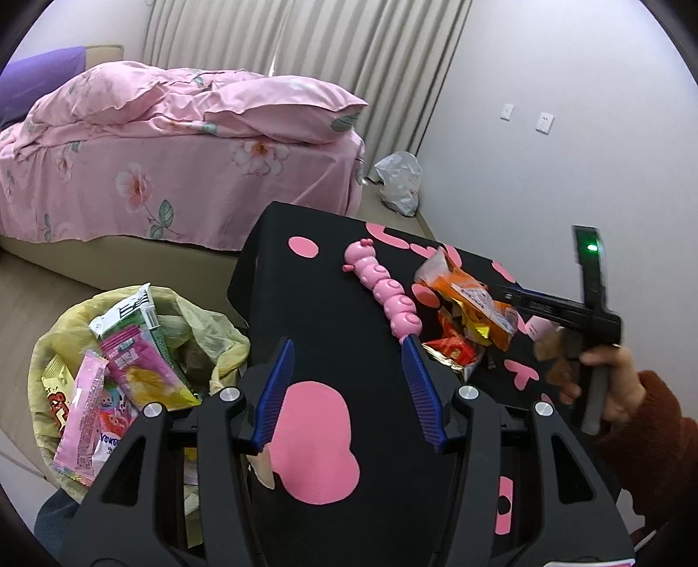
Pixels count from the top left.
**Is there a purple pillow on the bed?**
Yes, a purple pillow sits at the far left end of the bed.

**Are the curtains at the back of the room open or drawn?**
Drawn closed

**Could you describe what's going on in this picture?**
A gripper with two blue-padded fingers reaches over a black surface with pink shapes, where a pink segmented toy and some shiny wrappers lie. To the left is a bin lined with a yellowish bag and holding colorful packets, while a hand on the right holds a black device with a green light. Behind them is a bedroom with floral bedding and a pale wall.

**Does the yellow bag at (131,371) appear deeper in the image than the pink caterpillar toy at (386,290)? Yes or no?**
No.

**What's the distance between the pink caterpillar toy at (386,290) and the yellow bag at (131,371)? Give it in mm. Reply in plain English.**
The distance from the pink caterpillar toy at (386,290) to the yellow bag at (131,371) is 261 mm.

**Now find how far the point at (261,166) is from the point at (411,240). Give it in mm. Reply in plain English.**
The Euclidean distance from the point at (411,240) to the point at (261,166) measures 310 mm.

